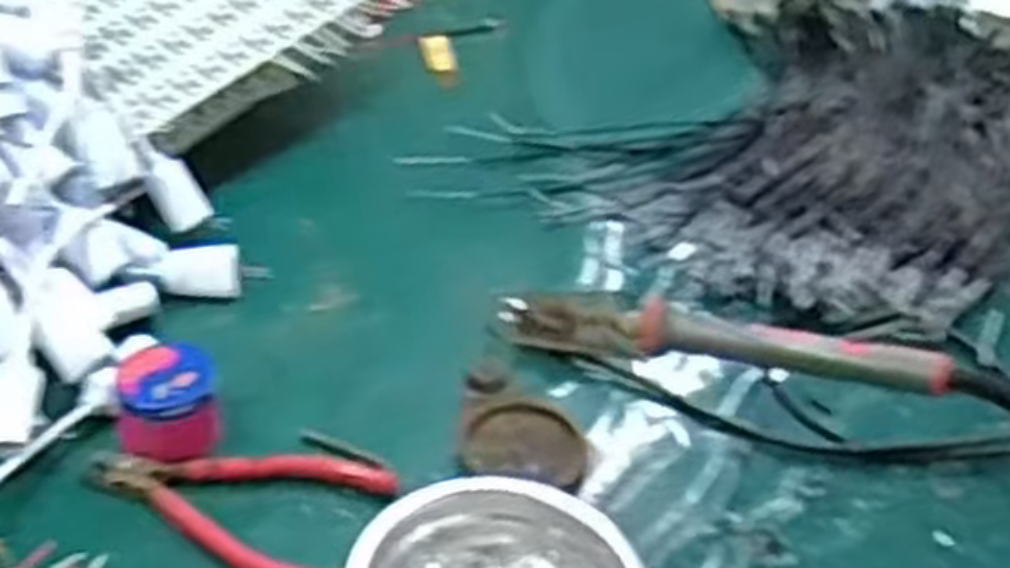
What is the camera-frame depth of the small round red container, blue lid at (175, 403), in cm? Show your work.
Edge pixels: (168, 343), (168, 462)
Real size across the view ~ 6.2 cm
Apparent size = 462 - 343 = 119 px
Focal length ~ 1270 px
Distance from the camera = focal length * real size / apparent size = 1270 * 6.2 / 119 = 66.2 cm
